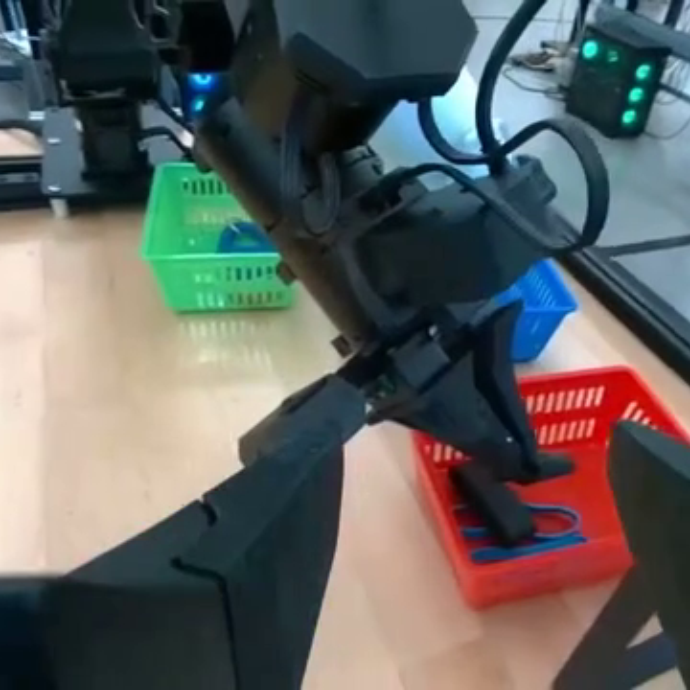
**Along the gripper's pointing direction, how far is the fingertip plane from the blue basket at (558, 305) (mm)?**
334

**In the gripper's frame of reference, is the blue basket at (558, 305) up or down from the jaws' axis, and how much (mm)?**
down 79

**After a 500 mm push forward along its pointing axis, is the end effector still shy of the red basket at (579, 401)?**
no

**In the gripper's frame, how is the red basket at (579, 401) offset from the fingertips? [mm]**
right 84, down 116, forward 254

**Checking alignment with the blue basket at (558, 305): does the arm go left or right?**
right

